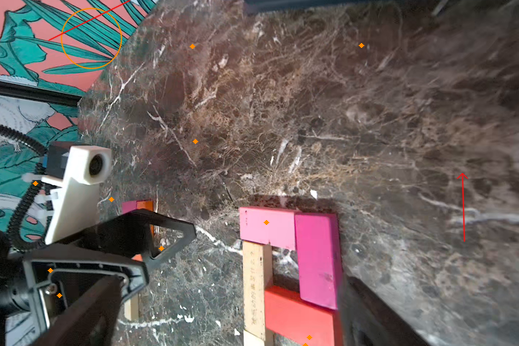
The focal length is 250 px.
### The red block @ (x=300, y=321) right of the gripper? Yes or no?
Yes

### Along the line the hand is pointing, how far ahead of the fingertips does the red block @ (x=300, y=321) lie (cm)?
Approx. 5.1 cm

